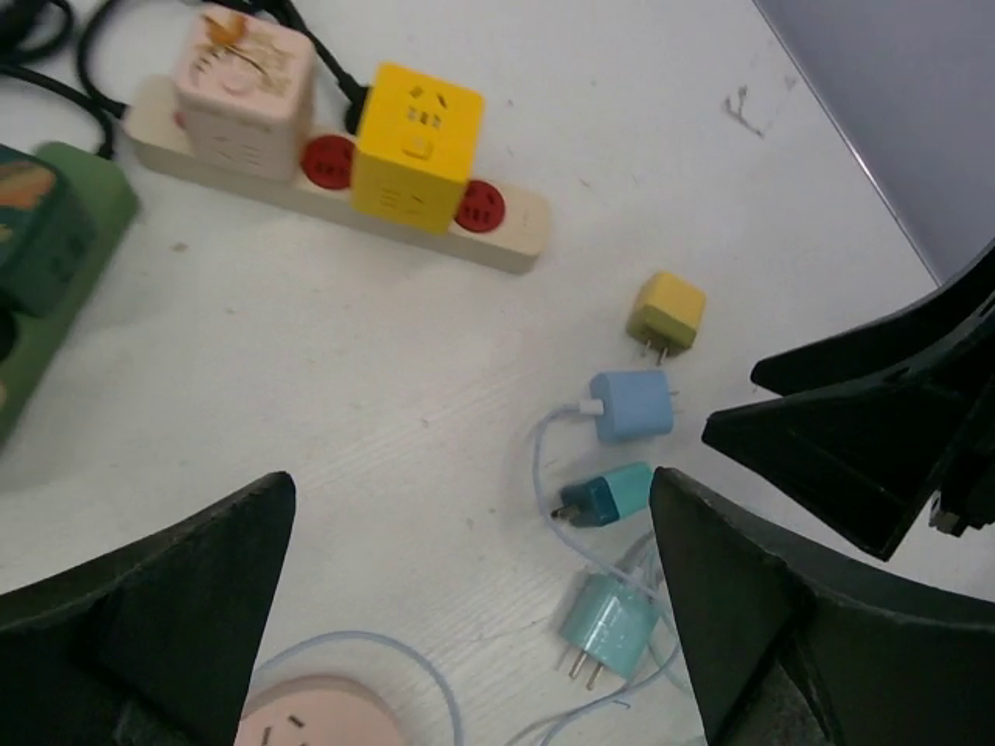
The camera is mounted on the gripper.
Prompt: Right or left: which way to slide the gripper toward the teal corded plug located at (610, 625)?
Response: right

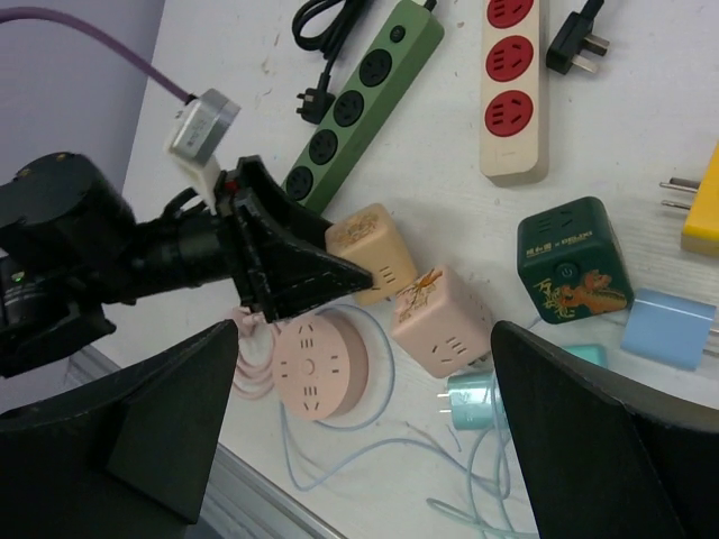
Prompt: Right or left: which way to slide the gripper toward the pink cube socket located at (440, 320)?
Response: right

